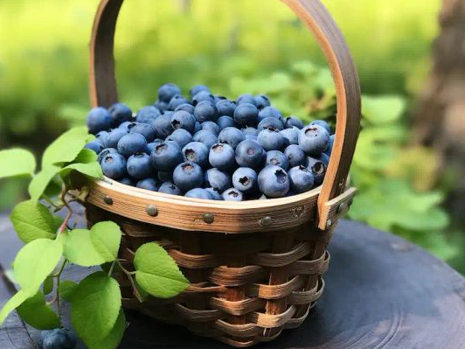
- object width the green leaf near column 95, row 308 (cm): 2
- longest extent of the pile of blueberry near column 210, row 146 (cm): 12
